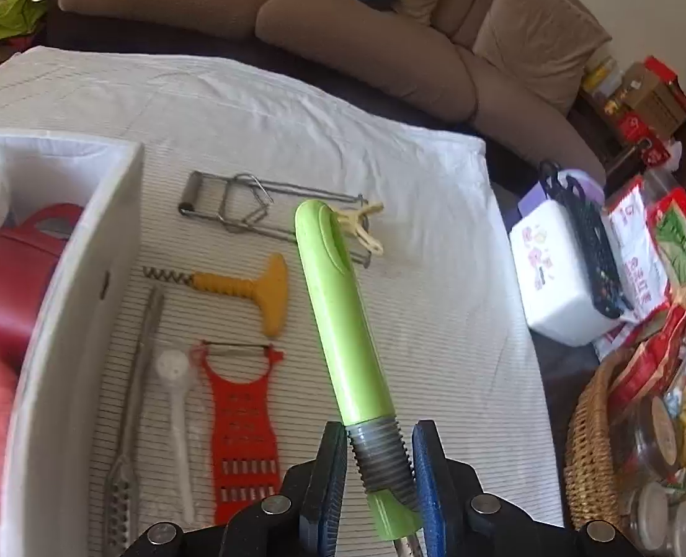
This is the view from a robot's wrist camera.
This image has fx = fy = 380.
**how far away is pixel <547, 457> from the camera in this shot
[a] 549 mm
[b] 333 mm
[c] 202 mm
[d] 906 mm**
b

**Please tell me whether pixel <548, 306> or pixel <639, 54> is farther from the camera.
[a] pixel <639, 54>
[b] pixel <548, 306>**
a

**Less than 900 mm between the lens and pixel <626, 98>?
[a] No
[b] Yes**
a

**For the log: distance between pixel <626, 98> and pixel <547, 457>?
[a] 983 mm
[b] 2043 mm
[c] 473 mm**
b

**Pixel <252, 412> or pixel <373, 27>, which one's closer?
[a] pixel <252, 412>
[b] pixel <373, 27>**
a

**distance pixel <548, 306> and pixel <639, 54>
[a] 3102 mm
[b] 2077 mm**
b

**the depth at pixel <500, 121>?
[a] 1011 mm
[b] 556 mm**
a

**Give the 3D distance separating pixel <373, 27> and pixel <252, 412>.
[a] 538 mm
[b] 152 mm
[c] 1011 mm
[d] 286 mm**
c

